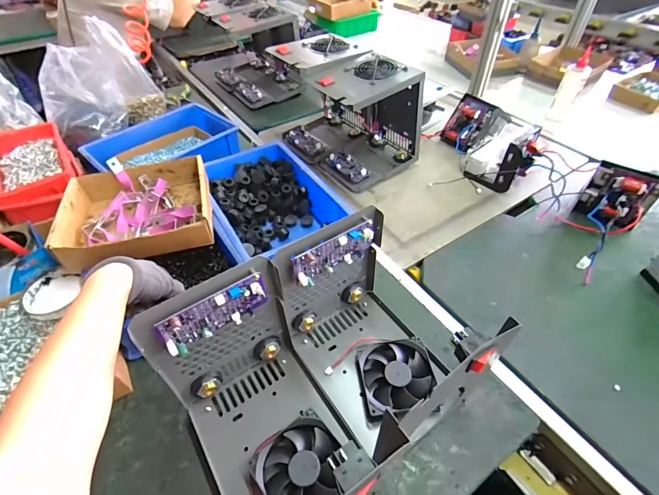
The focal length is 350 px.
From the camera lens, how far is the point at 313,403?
0.45 metres

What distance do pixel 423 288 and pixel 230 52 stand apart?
1.37 meters

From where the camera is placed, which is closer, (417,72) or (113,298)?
(113,298)

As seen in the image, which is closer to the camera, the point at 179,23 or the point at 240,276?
the point at 240,276

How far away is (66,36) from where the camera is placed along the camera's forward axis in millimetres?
1319

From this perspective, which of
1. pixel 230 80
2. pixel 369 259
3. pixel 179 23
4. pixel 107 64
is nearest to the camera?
pixel 369 259

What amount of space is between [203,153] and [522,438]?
0.77 meters

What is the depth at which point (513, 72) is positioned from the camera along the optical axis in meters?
1.11

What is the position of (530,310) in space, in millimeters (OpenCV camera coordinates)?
(310, 98, 544)

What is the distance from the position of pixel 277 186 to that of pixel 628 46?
159.9 centimetres

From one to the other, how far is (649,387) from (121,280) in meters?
0.63

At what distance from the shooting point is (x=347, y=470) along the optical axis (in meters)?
0.25

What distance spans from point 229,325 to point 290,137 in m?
0.60

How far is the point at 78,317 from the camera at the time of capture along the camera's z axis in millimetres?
344

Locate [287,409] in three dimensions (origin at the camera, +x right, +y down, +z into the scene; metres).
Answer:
(-0.053, 0.205, 0.448)

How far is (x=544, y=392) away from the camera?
466 millimetres

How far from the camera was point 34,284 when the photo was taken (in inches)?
20.49

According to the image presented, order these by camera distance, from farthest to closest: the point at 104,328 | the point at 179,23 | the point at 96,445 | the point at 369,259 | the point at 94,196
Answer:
the point at 179,23 > the point at 94,196 > the point at 369,259 > the point at 104,328 > the point at 96,445

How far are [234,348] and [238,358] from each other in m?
0.02

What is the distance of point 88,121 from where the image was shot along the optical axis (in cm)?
79.6

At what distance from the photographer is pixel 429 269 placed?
0.61m

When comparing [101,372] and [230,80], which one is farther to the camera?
[230,80]

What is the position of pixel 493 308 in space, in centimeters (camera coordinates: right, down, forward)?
(25.2, 9.3, 54.3)
